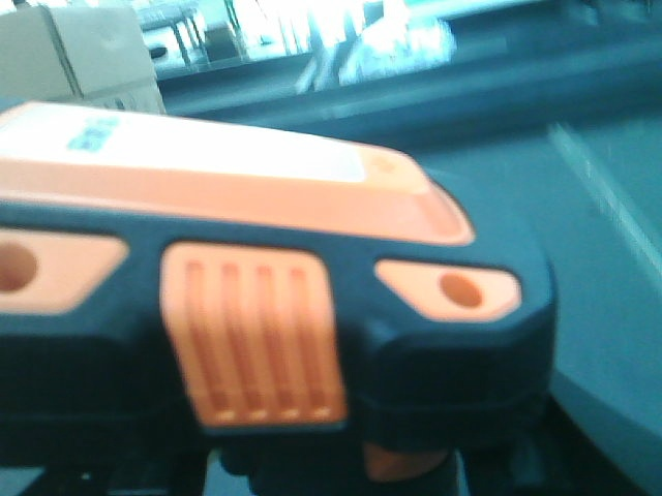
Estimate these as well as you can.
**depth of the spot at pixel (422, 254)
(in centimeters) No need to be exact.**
7

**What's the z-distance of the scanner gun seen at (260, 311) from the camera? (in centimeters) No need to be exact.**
6

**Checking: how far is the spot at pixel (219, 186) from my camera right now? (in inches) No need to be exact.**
3

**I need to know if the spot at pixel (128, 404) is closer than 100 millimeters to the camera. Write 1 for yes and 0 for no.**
1

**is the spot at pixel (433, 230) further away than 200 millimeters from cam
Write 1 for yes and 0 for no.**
0

